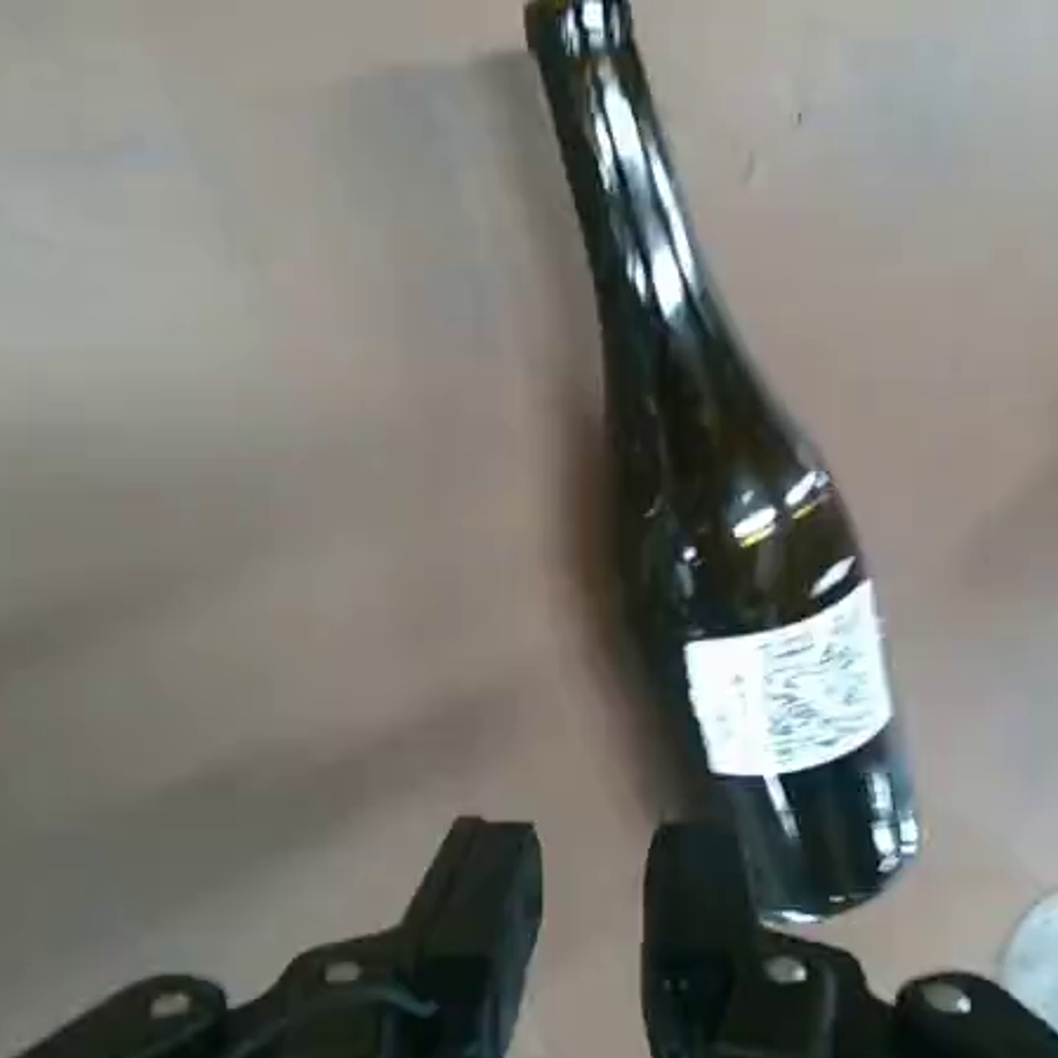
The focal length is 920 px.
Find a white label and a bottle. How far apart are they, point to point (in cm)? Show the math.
White label: at (788, 696), depth: about 27.5 cm
Bottle: at (748, 587), depth: about 26.8 cm
Difference in the image plane: about 3.5 cm
Depth difference = 27.5 - 26.8 = 0.7 cm
Total distance = sqrt(difference in the image plane^2 + depth difference^2) = sqrt(3.5^2 + 0.7^2) = 3.6 cm
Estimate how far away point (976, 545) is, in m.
0.453
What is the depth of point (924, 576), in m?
0.433
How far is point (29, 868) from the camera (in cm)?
23.7
